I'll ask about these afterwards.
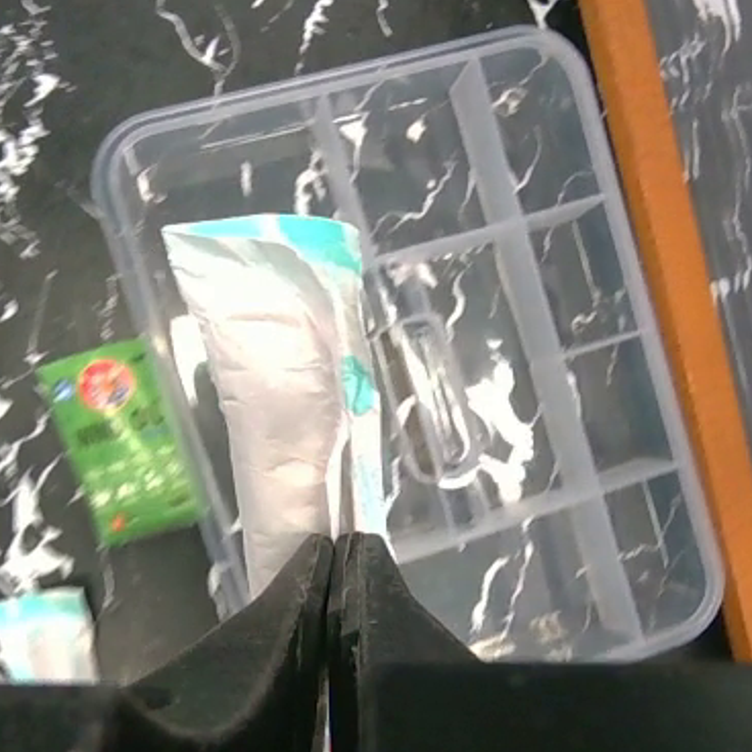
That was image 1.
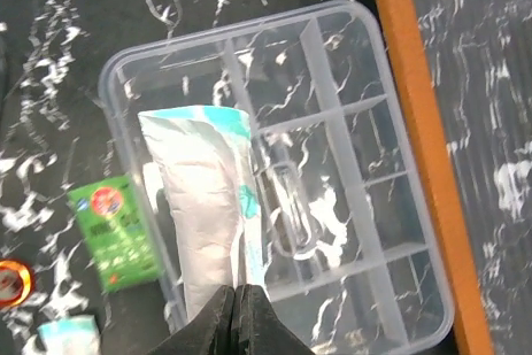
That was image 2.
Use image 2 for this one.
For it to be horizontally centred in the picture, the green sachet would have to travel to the right.
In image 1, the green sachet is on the left.
